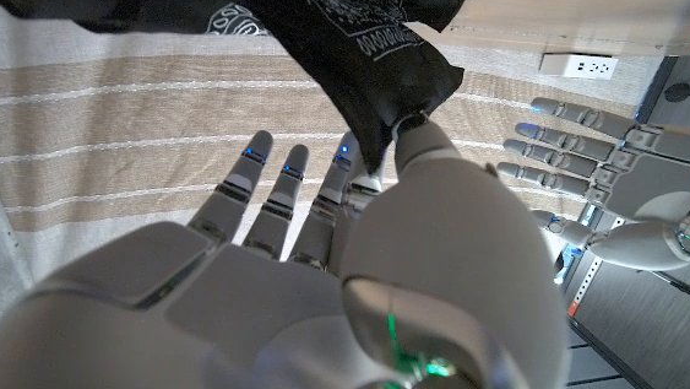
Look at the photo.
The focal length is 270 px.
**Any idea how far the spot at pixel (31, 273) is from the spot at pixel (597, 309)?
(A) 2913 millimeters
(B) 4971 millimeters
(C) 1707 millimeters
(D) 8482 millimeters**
A

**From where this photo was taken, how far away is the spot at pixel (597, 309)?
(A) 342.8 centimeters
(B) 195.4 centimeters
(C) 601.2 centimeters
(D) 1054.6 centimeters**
B

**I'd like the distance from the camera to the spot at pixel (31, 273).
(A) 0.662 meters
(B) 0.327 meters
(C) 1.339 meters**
A

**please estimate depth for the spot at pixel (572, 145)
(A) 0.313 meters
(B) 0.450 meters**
A

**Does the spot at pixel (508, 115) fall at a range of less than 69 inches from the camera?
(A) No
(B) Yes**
B

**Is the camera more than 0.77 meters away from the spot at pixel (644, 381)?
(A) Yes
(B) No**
A

